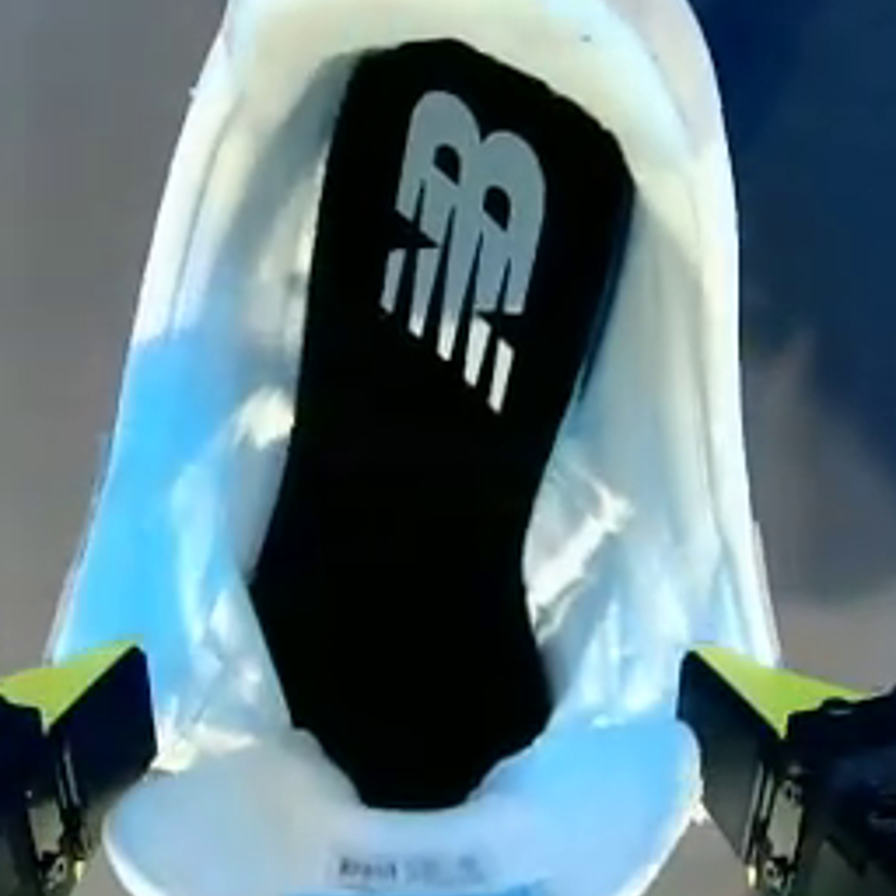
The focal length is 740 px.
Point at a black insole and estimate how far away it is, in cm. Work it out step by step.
Position in the image: (425, 432)
Opposite edges: (295, 404), (554, 446)
Size in pixels = sqrt((554 - 295)**2 + (446 - 404)**2) = 262 px
Real size ~ 5.4 cm
Distance from the camera = focal length * real size / size in pixels = 740 * 5.4 / 262 = 15.3 cm
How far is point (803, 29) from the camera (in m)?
0.15
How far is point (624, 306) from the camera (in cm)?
12.6
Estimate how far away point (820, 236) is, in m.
0.17
